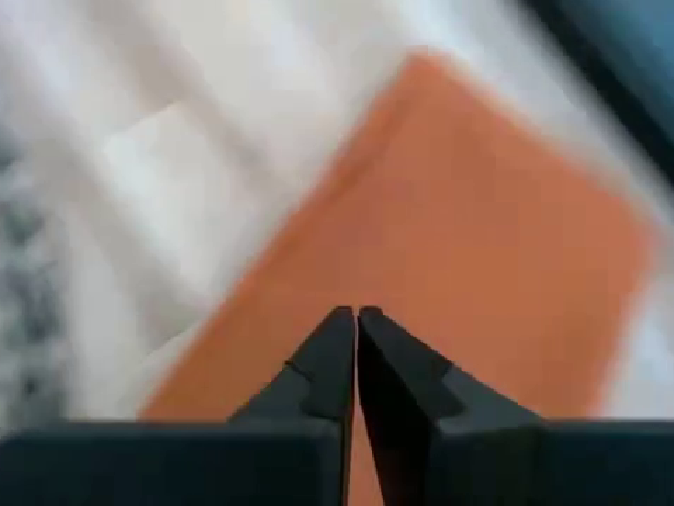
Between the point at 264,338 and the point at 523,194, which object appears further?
the point at 523,194

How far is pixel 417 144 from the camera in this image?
18.6 cm

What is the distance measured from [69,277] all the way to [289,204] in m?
0.078

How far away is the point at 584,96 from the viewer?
0.700 feet

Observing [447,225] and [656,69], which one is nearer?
[447,225]

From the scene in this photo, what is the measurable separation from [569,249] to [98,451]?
0.195 meters

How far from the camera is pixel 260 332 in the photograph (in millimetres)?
152

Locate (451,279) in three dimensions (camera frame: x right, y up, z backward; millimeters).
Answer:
(43, -10, -175)

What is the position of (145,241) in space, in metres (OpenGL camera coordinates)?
(-0.065, 0.004, -0.152)

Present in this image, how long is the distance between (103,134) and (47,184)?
2.6 cm

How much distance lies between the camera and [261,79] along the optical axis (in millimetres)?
177

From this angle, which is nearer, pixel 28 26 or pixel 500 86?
pixel 28 26

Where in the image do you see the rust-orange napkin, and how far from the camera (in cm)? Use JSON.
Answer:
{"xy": [457, 267], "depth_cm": 17.7}

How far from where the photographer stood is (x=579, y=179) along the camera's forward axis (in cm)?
20.1

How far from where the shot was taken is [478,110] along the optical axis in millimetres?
198

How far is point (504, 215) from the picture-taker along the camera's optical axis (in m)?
0.187

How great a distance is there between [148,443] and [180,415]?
0.120 m

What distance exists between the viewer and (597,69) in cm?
21.6
